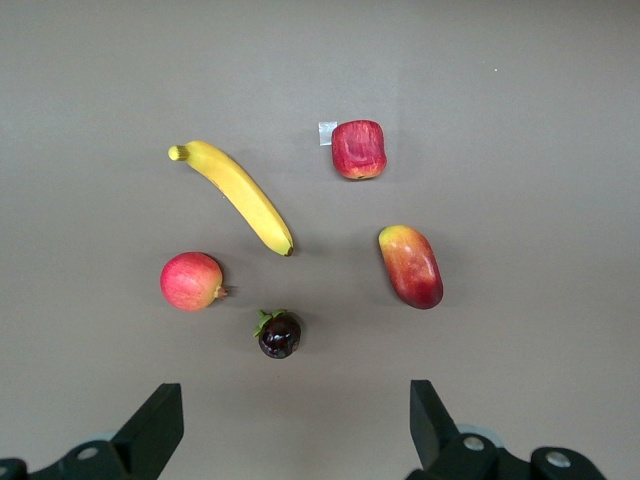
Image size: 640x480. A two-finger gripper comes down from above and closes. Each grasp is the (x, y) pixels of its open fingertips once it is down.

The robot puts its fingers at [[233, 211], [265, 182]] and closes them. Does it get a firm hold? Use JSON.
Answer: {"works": true}

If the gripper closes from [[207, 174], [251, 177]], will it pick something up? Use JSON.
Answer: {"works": false, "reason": "too_narrow"}

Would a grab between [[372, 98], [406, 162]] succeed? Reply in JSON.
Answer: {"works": false, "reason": "slips"}

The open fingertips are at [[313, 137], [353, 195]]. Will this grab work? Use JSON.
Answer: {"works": false, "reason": "slips"}

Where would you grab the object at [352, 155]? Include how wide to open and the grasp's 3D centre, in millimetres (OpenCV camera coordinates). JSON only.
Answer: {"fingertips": [[324, 152], [392, 148]], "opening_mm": 86, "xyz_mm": [44, -118, 489]}

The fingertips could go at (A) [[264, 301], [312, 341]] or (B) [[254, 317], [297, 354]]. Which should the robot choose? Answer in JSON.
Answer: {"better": "B", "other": "slips"}

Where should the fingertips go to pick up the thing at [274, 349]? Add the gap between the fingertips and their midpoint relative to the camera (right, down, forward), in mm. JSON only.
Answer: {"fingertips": [[251, 322], [306, 341]], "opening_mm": 82, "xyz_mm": [-62, 124, 547]}

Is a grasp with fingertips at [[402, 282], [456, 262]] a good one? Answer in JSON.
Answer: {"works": false, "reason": "finger_hits_object"}

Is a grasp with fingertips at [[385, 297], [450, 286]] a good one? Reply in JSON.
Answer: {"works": true}

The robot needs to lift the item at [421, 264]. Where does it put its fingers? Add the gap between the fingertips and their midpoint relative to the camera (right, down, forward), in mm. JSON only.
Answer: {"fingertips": [[380, 275], [441, 257]], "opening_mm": 83, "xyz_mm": [116, 29, 514]}

